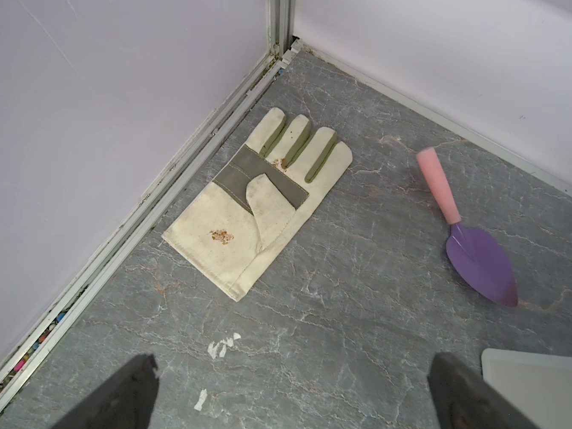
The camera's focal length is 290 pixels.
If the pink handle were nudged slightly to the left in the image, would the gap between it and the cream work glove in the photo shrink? Yes.
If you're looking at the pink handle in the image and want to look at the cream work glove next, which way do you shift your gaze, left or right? Left.
